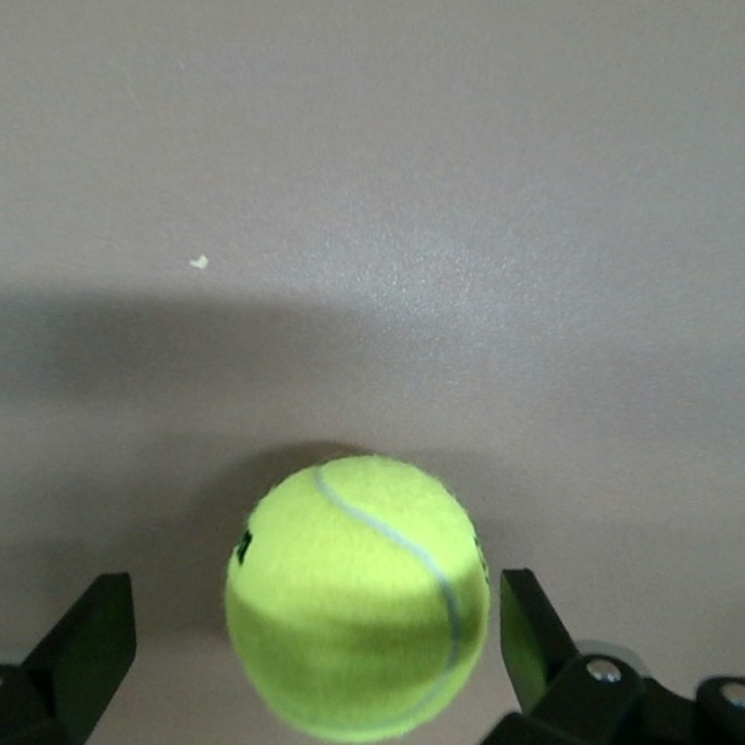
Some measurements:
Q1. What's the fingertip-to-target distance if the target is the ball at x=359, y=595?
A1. approximately 3.7 centimetres

